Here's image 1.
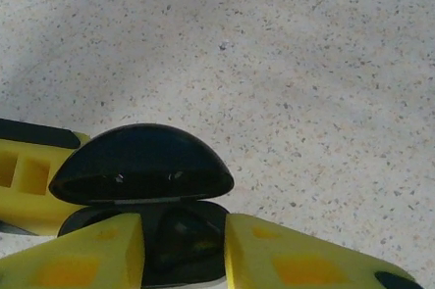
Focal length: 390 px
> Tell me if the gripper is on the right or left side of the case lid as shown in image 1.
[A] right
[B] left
A
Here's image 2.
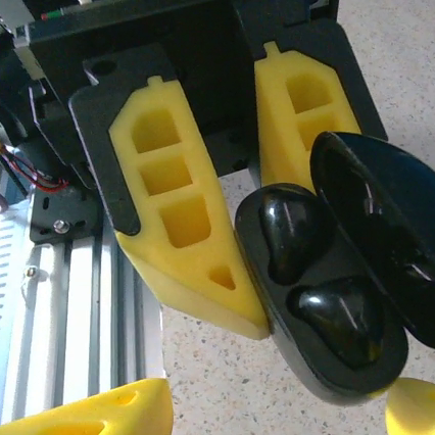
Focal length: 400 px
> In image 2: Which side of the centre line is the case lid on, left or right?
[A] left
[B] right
B
